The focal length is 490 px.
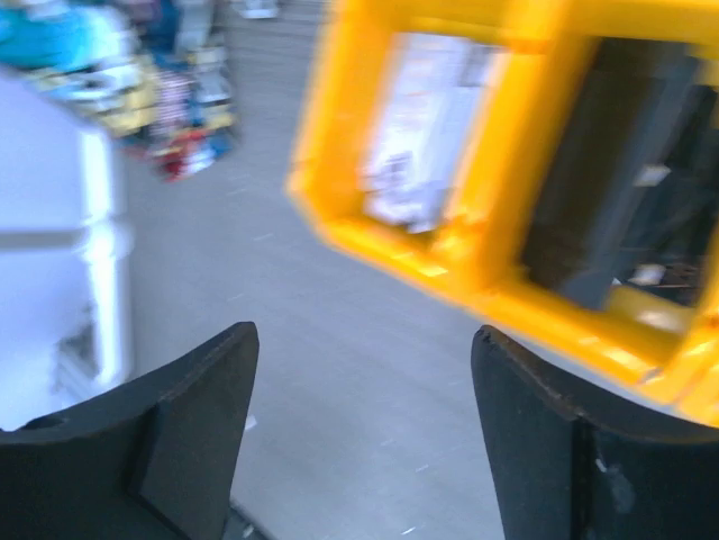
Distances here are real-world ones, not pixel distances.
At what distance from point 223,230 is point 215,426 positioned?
1.288ft

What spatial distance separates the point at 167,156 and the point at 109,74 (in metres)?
0.095

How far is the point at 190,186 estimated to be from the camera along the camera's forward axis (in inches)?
20.17

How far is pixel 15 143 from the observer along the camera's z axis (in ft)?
1.969

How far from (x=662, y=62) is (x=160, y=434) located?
26.8cm

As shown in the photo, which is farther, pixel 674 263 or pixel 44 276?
pixel 44 276

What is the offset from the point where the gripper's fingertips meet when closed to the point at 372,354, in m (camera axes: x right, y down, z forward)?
(0.010, 0.048, 0.240)

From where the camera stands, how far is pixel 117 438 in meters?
0.072

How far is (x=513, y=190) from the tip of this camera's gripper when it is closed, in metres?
0.147

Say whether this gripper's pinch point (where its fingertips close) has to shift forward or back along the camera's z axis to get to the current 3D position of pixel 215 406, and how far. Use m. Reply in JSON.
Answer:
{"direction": "back", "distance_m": 0.034}

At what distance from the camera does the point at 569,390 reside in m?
0.089

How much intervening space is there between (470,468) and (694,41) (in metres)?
0.288

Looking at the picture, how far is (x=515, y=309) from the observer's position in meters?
0.273

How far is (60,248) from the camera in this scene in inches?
21.38

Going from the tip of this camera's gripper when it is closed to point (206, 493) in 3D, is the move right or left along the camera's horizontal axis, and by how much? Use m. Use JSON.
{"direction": "left", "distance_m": 0.035}

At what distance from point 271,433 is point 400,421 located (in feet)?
0.506

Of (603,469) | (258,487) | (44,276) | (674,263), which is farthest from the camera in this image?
(44,276)

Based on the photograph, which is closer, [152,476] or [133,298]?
[152,476]

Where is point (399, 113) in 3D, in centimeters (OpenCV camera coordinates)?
(2.7, -10.4, 32.2)

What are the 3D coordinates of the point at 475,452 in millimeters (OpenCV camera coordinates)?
(83, 130, 342)

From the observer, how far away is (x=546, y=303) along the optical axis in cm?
27.2

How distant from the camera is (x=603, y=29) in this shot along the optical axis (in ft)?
0.769

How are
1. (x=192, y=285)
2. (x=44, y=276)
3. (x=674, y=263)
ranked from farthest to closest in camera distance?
1. (x=44, y=276)
2. (x=192, y=285)
3. (x=674, y=263)

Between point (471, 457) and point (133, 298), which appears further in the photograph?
point (133, 298)

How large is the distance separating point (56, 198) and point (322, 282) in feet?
1.510

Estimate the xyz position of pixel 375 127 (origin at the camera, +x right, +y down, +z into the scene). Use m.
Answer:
(0.011, -0.097, 0.332)

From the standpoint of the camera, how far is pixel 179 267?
0.537 m
